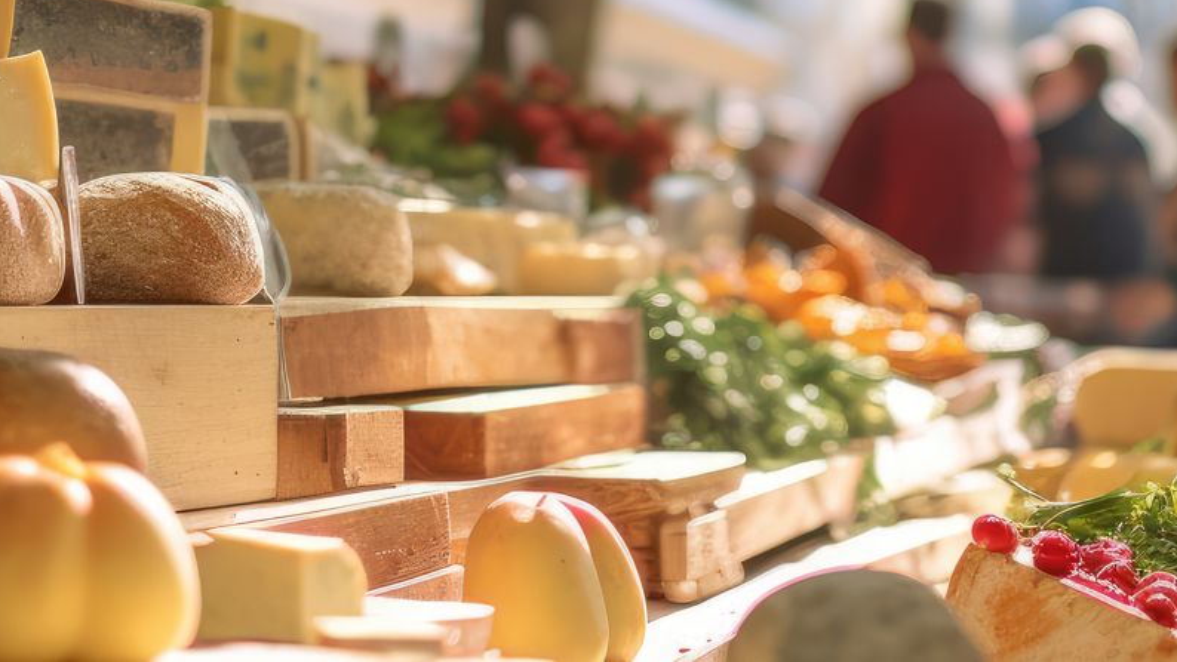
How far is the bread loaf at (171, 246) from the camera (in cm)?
251.2
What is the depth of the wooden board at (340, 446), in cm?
256.1
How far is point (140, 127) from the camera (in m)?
3.268
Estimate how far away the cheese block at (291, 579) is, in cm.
188.8
